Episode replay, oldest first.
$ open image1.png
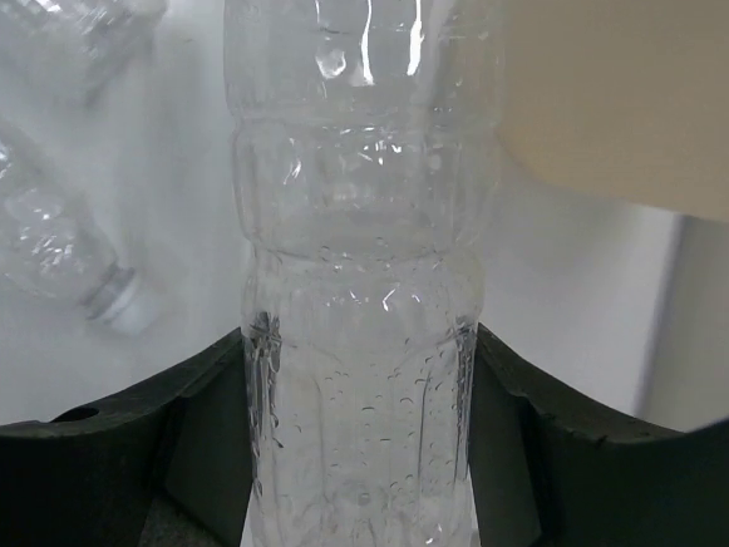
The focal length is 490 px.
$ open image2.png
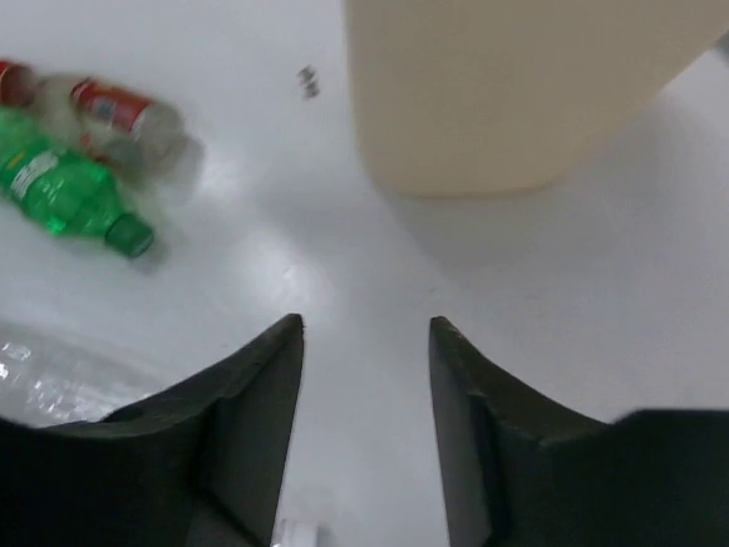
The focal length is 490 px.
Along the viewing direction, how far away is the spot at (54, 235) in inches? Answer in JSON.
{"answer_in": 14.3}
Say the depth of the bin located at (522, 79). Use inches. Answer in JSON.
{"answer_in": 8.7}
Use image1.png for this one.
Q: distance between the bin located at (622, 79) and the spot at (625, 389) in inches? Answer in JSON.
{"answer_in": 18.3}
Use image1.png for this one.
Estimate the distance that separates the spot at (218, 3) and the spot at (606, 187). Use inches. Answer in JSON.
{"answer_in": 10.6}
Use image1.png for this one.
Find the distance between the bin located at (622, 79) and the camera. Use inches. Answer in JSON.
{"answer_in": 9.1}
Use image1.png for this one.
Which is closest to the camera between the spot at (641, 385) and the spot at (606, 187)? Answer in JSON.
{"answer": "spot at (606, 187)"}
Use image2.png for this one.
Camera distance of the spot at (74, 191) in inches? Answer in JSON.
{"answer_in": 13.6}
